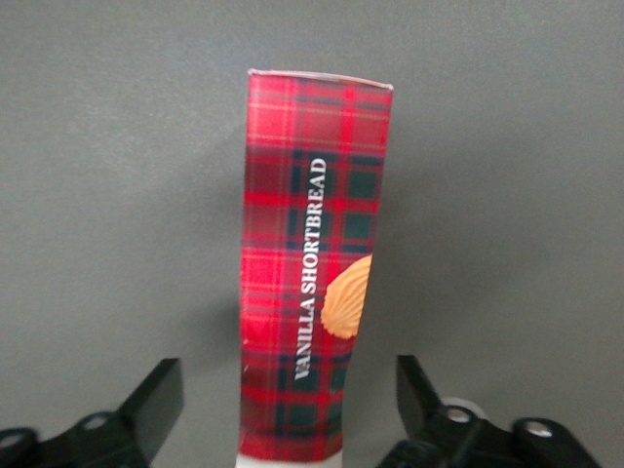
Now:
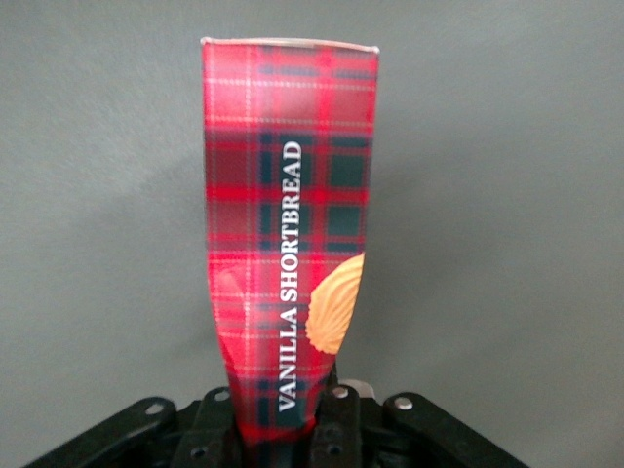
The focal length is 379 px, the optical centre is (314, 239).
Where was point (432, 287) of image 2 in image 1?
[469, 277]
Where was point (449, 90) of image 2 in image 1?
[491, 37]
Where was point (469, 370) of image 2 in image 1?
[513, 376]
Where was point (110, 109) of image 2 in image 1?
[86, 64]
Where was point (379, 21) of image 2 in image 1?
out of view
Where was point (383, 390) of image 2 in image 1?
hidden
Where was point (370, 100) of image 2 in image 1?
moved
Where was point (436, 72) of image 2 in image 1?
[475, 15]
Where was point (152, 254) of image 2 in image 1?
[139, 238]
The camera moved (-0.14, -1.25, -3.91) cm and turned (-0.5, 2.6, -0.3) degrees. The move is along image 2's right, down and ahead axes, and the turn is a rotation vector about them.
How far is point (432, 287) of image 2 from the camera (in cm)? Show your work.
In image 1: (469, 277)
Lens distortion: small
Corrected for the turn = (469, 277) rotated by (0.5, -2.6, 0.3) degrees = (449, 274)
Shift in x = 449 - 432 = 17 px
Pixels from centre = 449 - 314 = 135 px
Depth = (focal length · move right - pixels from centre · move ahead) / shift = (379 · (-0.14) - 135 · (-3.91)) / 17 = (-53.06 - (-527.85)) / 17 = 474.79 / 17 = 27.9 cm
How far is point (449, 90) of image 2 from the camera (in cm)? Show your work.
In image 1: (491, 37)
Lens distortion: small
Corrected for the turn = (491, 37) rotated by (0.5, -2.6, 0.3) degrees = (472, 38)
Shift in y = 38 - 90 = -52 px
Pixels from centre = 38 - 239 = -201 px
Depth = (focal length · move down - pixels from centre · move ahead) / shift = (379 · (-1.25) - (-201) · (-3.91)) / (-52) = (-473.75 - 785.91) / (-52) = -1259.66 / (-52) = 24.2 cm
